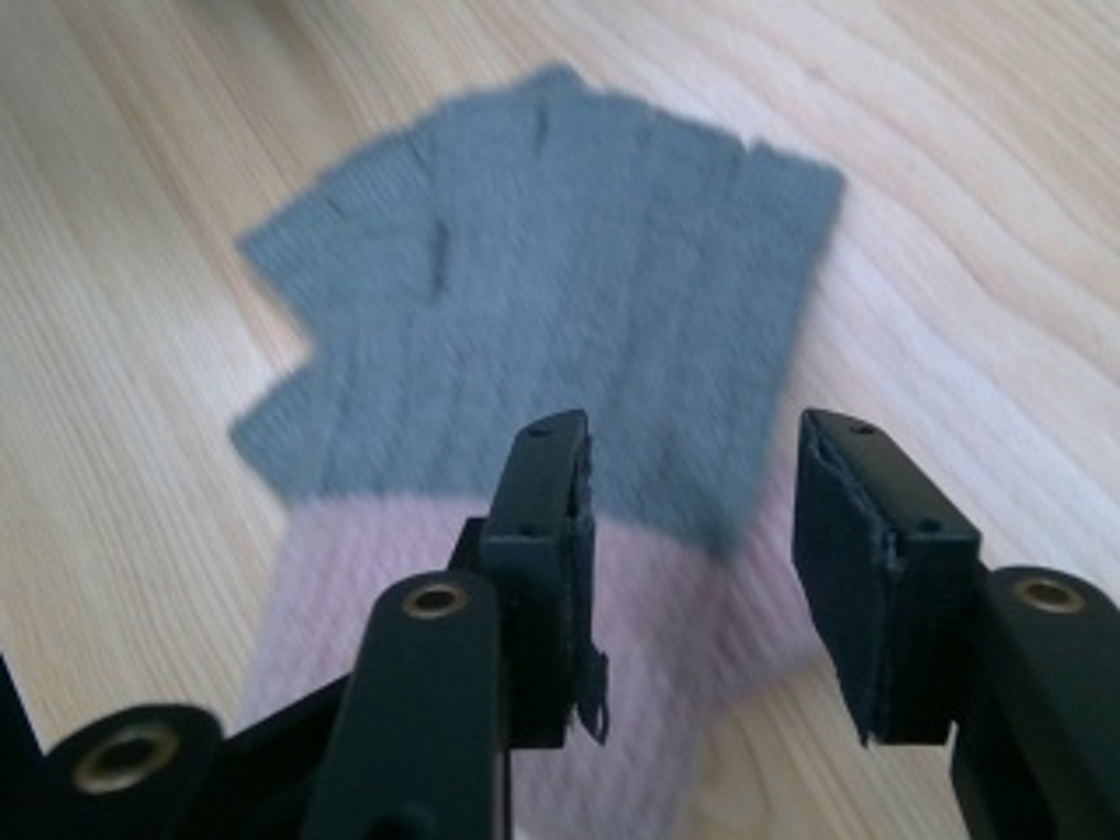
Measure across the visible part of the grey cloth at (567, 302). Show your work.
Actual span ≈ 12.8 cm
Opposite edges: (261, 267), (793, 329)
Span in pixels = √((793 - 261)² + (329 - 267)²) = 536 px
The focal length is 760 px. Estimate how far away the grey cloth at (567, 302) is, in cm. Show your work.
Depth = focal length · actual span / span in pixels = 760 · 12.8 / 536 = 18.1 cm
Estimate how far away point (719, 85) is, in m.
0.190
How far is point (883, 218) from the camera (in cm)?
17.7
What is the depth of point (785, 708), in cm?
15.1
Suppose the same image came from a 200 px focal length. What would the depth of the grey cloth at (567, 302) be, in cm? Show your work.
Depth = focal length · actual span / span in pixels = 200 · 12.8 / 536 = 4.8 cm
